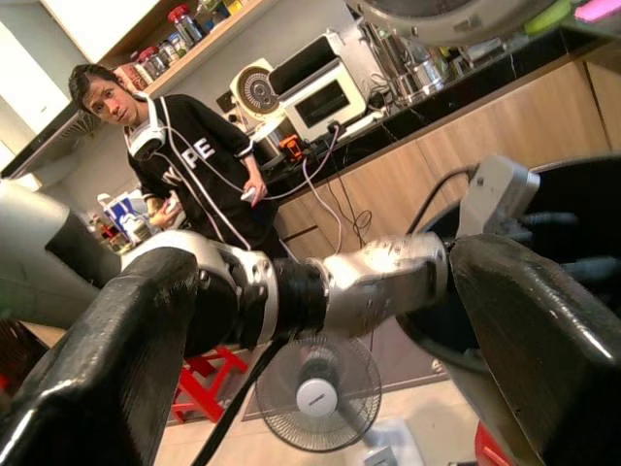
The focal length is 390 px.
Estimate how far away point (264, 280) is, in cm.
25.6
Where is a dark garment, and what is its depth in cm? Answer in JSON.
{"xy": [179, 172], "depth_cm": 125.8}
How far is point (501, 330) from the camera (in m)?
0.080
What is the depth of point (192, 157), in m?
1.230
